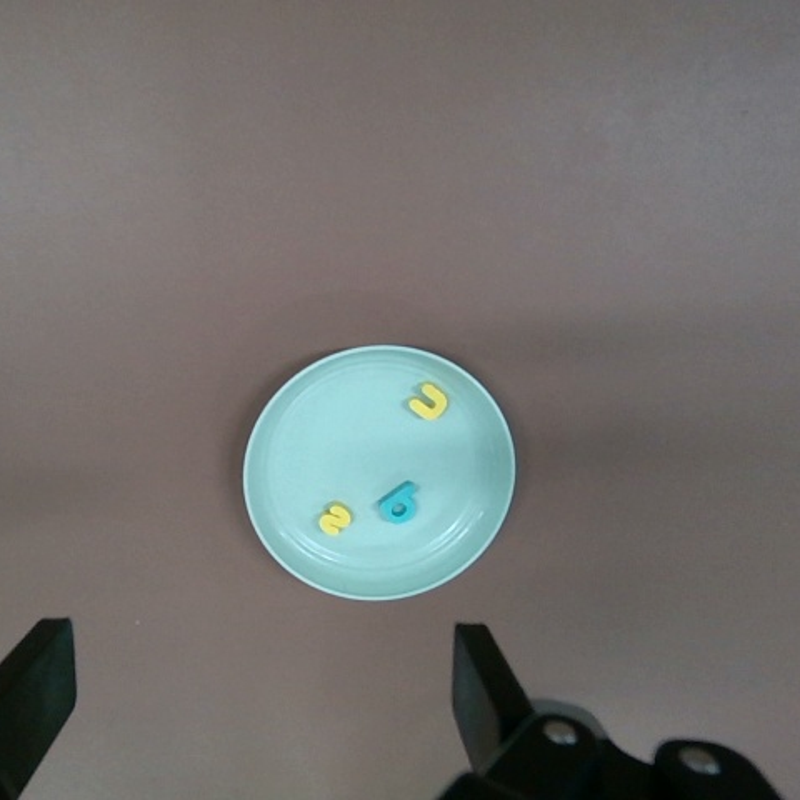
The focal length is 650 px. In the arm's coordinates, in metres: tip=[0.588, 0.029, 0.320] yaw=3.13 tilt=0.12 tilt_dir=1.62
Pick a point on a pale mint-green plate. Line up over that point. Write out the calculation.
Pale mint-green plate: at (339, 437)
Spot straight below the gripper: (289, 391)
Error right in the picture ≈ 0.035 m
Error up in the picture ≈ -0.041 m
Picture right, in the arm's axes = (cos(yaw), sin(yaw)) = (cos(3.13), sin(3.13)) = (-1.000, 0.012)
Picture up, in the arm's axes = (-sin(yaw), cos(yaw)) = (-0.012, -1.000)
Move = error right · picture right + error up · picture up = 0.035 · (-1.000, 0.012) + (-0.041) · (-0.012, -1.000) = (-0.035, 0.041) m
Goal = tip + move = (0.588, 0.029) + (-0.035, 0.041) = (0.553, 0.070) m
Length of the move = √((-0.035)² + 0.041²) = 0.054 m
Lined up to begin with (within 0.02 m)? 0.054 ≥ 0.02, so no
